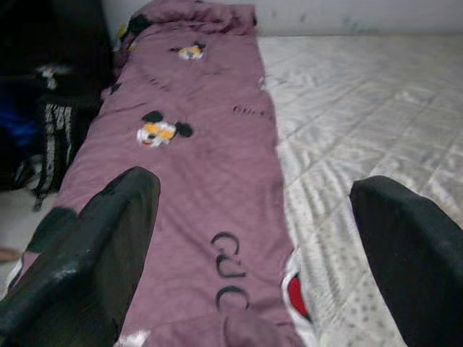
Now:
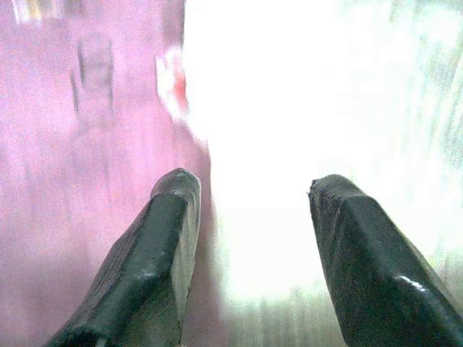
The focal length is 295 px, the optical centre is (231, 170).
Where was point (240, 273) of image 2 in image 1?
out of view
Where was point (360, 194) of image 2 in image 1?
on the gripper
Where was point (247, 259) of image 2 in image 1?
out of view
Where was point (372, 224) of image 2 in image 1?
on the gripper
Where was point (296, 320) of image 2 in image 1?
out of view
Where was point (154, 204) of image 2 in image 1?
on the gripper
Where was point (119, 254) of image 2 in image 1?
on the gripper
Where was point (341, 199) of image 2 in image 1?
on the gripper
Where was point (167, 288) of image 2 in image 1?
on the gripper
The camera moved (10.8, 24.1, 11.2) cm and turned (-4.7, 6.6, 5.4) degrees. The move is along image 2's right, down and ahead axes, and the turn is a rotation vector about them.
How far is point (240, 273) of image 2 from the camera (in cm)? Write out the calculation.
Match in image 1: out of view, so can't triangulate
Depth by eye ~ 17.4 cm
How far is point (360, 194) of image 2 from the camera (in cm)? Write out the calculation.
Match in image 1: it moves with the camera, so can't triangulate
Depth by eye ~ 7.7 cm
